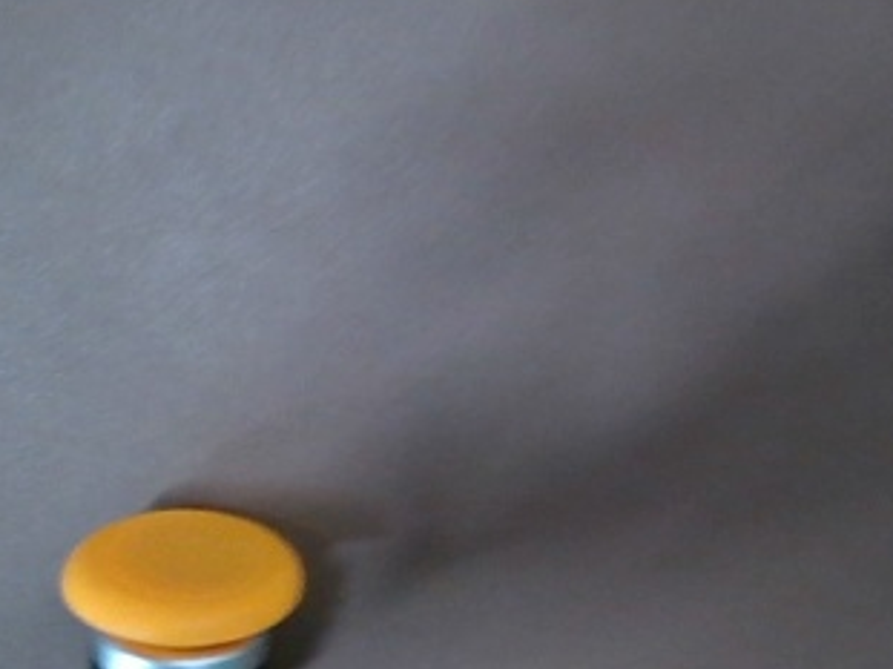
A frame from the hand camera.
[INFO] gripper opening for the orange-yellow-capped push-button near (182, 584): 4.1 centimeters
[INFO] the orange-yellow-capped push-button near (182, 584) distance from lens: 19.0 centimeters
